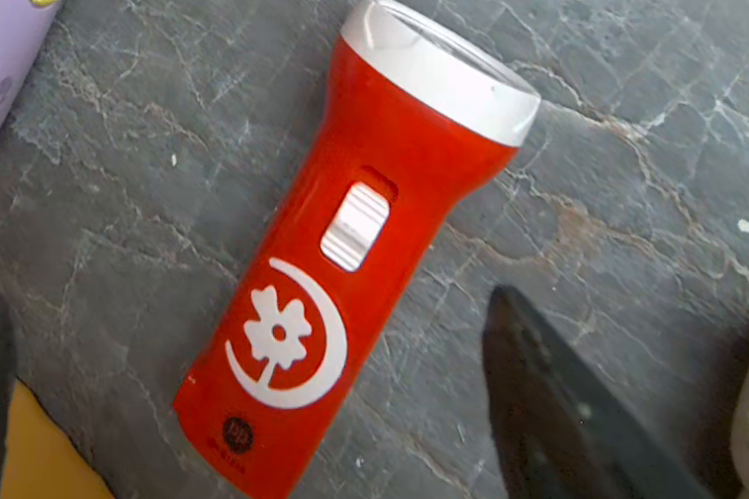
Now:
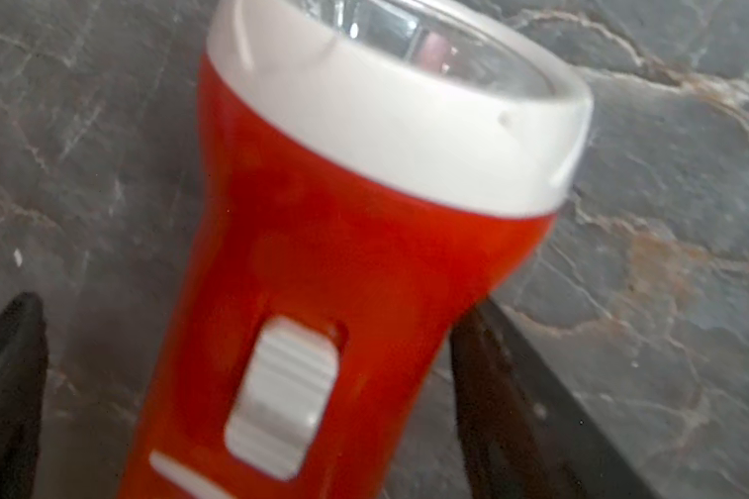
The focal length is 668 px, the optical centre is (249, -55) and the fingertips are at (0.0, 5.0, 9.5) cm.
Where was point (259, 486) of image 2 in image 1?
[334, 275]
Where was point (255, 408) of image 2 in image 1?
[341, 226]
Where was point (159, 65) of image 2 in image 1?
[287, 54]
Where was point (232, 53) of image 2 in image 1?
[360, 37]
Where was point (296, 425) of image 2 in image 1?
[362, 238]
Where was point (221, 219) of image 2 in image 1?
[337, 126]
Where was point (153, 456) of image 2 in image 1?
[271, 260]
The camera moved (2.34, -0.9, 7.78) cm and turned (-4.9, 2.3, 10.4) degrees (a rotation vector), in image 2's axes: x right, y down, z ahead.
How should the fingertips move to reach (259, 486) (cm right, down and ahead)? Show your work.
In image 1: (334, 275)
Lens distortion: small
Without the rotation = (334, 275) rotated by (4.9, -2.3, -10.4) degrees = (355, 188)
Disparity in y = 188 - 486 = -298 px
Pixels from centre = 188 - (-55) = 243 px
Depth = (focal length * move down - pixels from centre * move ahead) / disparity = (668 * (-0.9) - 243 * 7.78) / (-298) = (-601.2 - 1890.54) / (-298) = -2491.74 / (-298) = 8.4 cm
Right of the camera: about 0.1 cm
Down from the camera: about 6.4 cm
Offset = (right, down, depth) - fingertips = (0.1, 6.4, 8.4) - (0.0, 5.0, 9.5) = (0.1, 1.4, -1.1) cm
Between the fingers? yes
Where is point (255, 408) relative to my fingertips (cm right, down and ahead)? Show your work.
In image 1: (341, 226)
Lens distortion: small
Without the rotation = (341, 226) rotated by (4.9, -2.3, -10.4) degrees = (354, 142)
Disparity in y = 142 - 408 = -266 px
Pixels from centre = 142 - (-55) = 197 px
Depth = (focal length * move down - pixels from centre * move ahead) / disparity = (668 * (-0.9) - 197 * 7.78) / (-266) = (-601.2 - 1532.66) / (-266) = -2133.86 / (-266) = 8.0 cm
Right of the camera: about 0.1 cm
Down from the camera: about 5.2 cm
Offset = (right, down, depth) - fingertips = (0.1, 5.2, 8.0) - (0.0, 5.0, 9.5) = (0.1, 0.2, -1.5) cm
Between the fingers? yes
